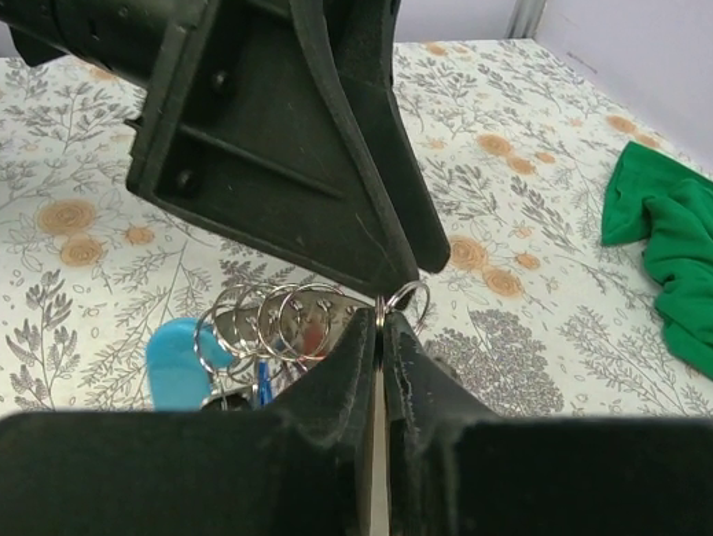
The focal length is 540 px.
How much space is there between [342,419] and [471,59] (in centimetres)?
71.1

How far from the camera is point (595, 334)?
1.278 feet

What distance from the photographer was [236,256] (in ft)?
1.296

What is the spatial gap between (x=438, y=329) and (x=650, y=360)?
0.158 m

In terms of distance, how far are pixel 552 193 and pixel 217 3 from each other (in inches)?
17.26

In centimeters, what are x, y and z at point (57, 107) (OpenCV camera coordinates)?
(-27.0, -14.5, 49.3)

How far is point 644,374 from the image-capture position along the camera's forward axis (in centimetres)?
37.0

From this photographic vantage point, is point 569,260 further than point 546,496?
Yes

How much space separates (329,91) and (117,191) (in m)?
0.336

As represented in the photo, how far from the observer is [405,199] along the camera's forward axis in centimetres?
21.3

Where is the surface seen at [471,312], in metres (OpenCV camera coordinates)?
(0.084, 0.032, 0.388)

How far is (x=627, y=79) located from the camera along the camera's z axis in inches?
26.85

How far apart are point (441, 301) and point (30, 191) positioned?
1.046 ft

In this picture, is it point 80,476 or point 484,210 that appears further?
point 484,210

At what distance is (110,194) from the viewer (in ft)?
1.387

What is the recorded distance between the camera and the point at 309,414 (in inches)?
3.13

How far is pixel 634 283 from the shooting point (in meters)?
0.435

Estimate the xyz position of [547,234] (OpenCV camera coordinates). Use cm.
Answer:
(16.8, -3.0, 46.5)

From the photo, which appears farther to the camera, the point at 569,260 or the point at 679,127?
the point at 679,127

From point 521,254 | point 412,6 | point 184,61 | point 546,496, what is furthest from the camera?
point 412,6

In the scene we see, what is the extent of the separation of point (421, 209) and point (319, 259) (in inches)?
2.76

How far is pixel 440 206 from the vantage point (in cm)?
47.0

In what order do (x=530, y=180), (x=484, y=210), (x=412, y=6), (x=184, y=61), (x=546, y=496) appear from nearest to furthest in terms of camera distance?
(x=546, y=496) → (x=184, y=61) → (x=484, y=210) → (x=530, y=180) → (x=412, y=6)
